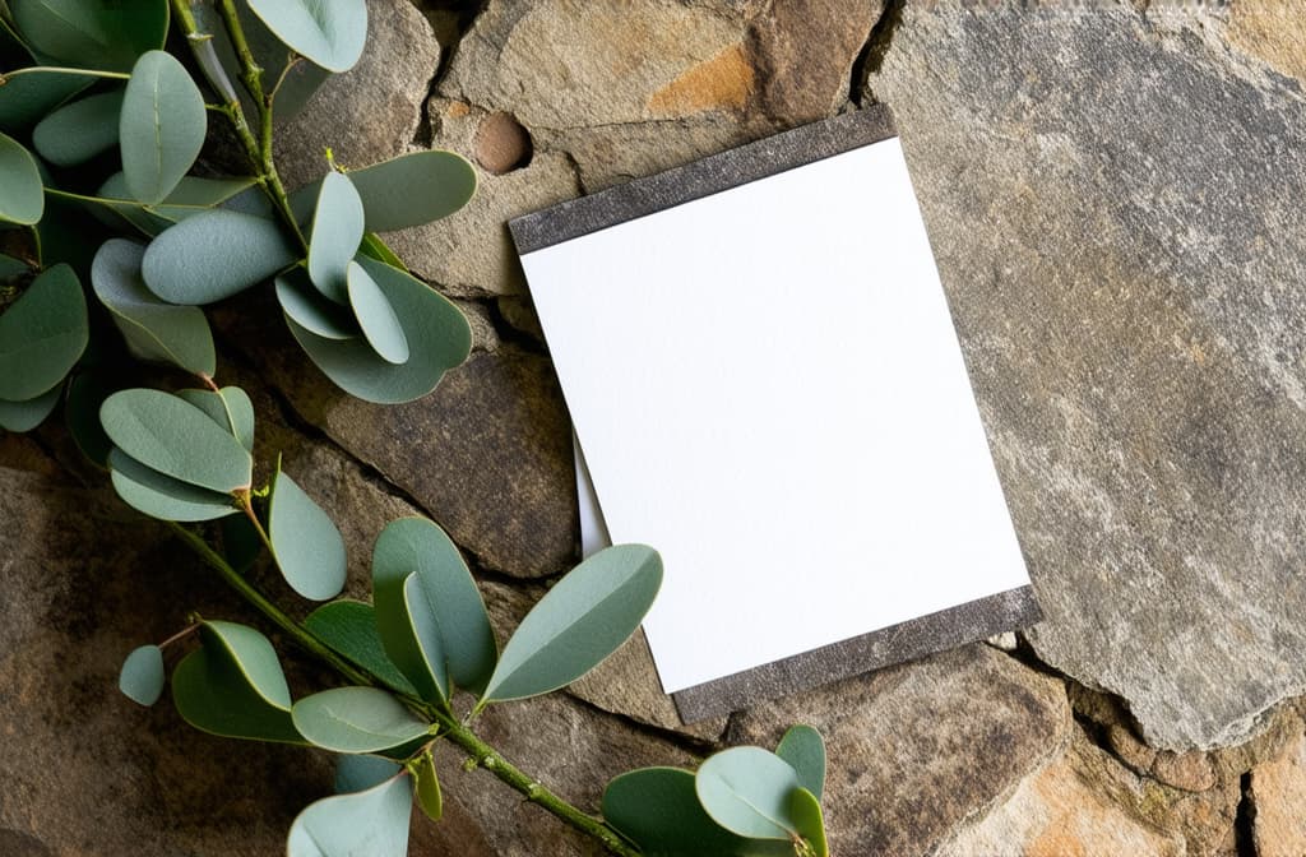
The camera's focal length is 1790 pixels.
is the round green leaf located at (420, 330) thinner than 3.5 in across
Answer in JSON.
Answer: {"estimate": true}
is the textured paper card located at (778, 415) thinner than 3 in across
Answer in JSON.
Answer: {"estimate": false}
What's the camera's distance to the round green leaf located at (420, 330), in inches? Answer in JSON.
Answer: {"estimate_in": 17.8}
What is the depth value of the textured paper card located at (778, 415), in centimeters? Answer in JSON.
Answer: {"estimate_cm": 48.3}
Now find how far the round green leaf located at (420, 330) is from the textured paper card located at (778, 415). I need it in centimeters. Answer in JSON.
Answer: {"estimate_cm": 10.0}
